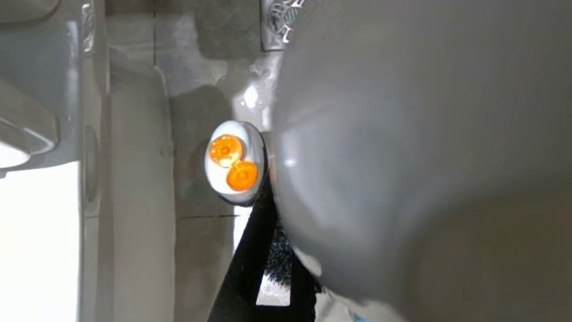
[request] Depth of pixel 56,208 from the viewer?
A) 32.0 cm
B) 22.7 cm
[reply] A
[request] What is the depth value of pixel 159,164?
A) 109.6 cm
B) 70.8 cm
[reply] B
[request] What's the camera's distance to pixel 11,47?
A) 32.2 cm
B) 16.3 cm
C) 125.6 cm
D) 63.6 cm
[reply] A
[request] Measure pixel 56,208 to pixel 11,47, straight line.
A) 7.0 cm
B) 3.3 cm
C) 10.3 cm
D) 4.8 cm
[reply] C
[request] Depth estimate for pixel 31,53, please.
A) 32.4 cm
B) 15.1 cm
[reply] A
